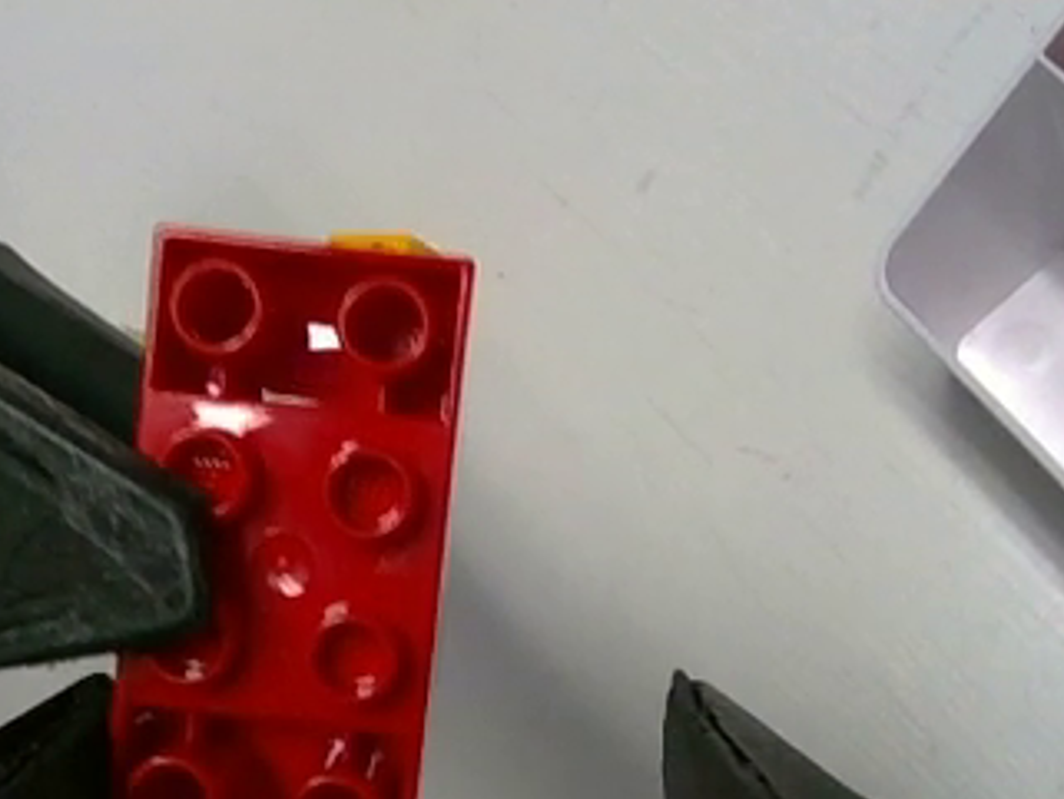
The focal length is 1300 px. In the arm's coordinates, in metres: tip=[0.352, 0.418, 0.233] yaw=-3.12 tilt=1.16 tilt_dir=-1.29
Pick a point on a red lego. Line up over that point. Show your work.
Red lego: at (299, 366)
Spot straight below the gripper: (396, 710)
Error right in the picture ≈ 0.008 m (measured in the arm's xy plane; from this camera angle, the point appears left of the landing spot)
Error up in the picture ≈ 0.030 m
Picture right, in the arm's axes = (cos(yaw), sin(yaw)) = (cos(-3.12), sin(-3.12)) = (-1.000, -0.022)
Picture up, in the arm's axes = (-sin(yaw), cos(yaw)) = (0.022, -1.000)
Move = error right × picture right + error up × picture up = 0.008 × (-1.000, -0.022) + 0.030 × (0.022, -1.000) = (-0.007, -0.030) m
Target = tip + move = (0.352, 0.418) + (-0.007, -0.030) = (0.345, 0.388) m
Distance to move = √((-0.007)² + (-0.030)²) = 0.031 m
Lined up already (within 0.02 m)? 0.031 ≥ 0.02, so no
